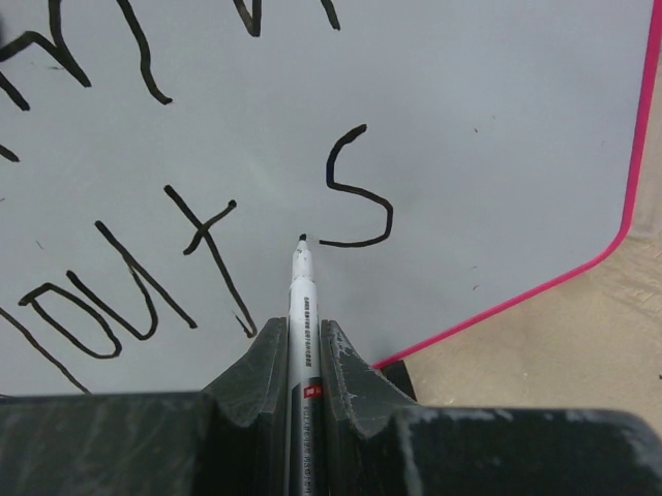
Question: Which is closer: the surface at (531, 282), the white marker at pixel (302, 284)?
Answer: white marker at pixel (302, 284)

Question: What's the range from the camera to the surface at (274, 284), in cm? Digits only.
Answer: 21.0

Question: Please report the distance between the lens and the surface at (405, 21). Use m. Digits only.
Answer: 0.162

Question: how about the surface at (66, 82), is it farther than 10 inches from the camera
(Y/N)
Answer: N

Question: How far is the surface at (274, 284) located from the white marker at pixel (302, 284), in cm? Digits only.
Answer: 5.8

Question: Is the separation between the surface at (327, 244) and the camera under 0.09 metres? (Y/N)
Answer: N

